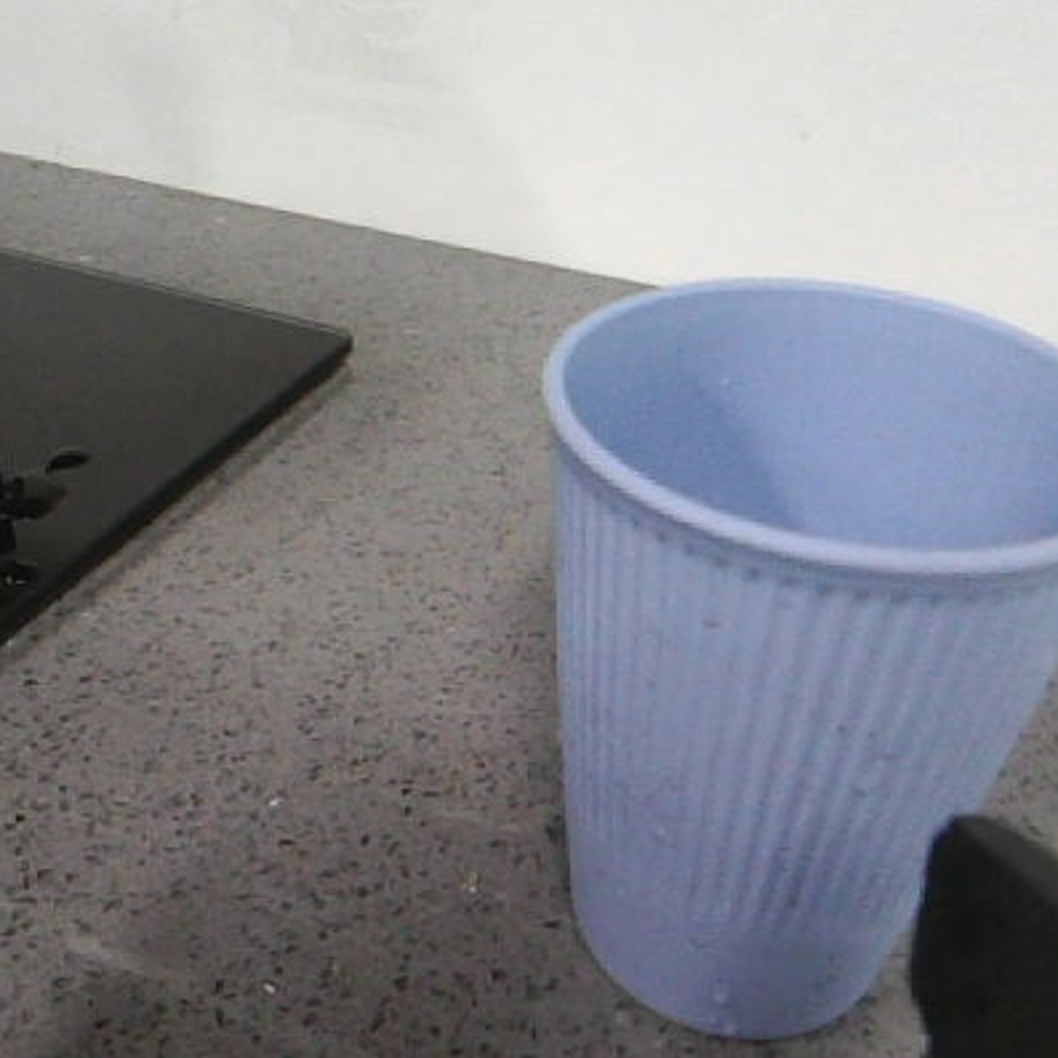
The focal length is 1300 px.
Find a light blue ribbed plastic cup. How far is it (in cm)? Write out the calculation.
Pixel: (848, 505)
Opposite edges: (576, 904), (929, 301)
Apparent size = √((929 − 576)² + (904 − 301)²) = 699 px
True size ≈ 11.6 cm
Distance = focal length × true size ÷ apparent size = 1300 × 11.6 ÷ 699 = 21.6 cm
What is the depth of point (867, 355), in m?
0.214
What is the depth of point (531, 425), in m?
0.394
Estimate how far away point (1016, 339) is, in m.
0.199
